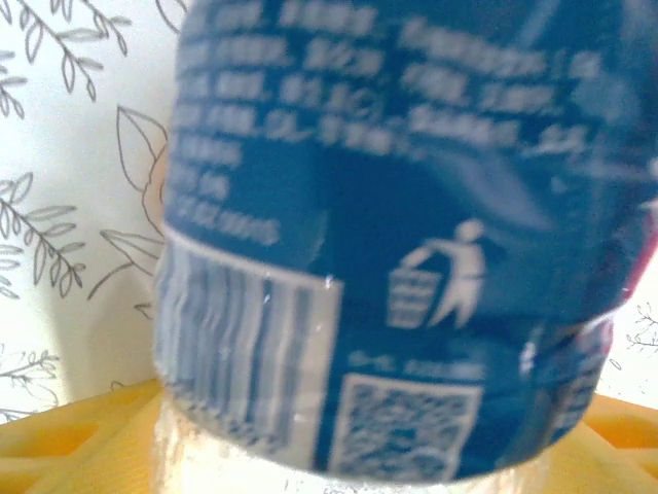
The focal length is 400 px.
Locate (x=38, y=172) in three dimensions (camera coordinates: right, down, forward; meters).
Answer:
(-0.056, -0.014, 0.075)

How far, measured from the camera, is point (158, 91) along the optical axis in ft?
0.252

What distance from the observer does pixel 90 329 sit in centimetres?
8.5

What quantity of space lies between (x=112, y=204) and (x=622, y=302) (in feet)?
0.462

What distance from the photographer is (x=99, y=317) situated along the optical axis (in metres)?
0.085

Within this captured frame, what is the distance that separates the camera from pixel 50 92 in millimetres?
72

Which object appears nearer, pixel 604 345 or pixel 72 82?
pixel 72 82

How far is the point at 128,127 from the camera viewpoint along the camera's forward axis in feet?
0.253

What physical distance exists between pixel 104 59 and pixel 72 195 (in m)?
0.026

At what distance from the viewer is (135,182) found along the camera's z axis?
80 millimetres

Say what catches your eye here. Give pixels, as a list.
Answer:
- blue-labelled plastic bottle (391, 237)

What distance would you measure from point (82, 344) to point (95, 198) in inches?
1.27

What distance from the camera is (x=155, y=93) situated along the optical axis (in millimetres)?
77

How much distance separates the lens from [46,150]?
0.244 feet

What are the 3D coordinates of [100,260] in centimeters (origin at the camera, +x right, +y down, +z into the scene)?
(-4.8, 0.3, 8.2)

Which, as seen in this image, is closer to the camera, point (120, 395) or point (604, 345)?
point (120, 395)
